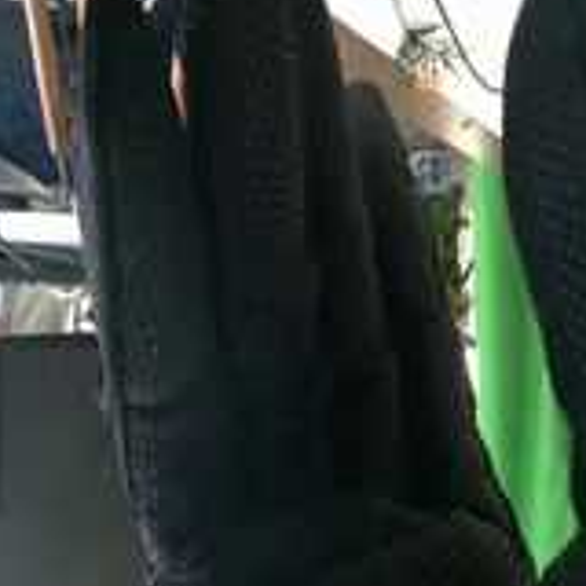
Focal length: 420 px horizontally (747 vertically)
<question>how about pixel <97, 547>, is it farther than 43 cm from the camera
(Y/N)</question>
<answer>Y</answer>
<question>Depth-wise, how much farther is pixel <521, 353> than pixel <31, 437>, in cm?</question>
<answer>55.6 cm</answer>
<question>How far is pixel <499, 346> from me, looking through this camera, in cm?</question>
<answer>126.1 cm</answer>
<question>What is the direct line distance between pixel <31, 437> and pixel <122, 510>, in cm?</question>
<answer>15.4 cm</answer>
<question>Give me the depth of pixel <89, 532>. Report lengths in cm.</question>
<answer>70.7 cm</answer>
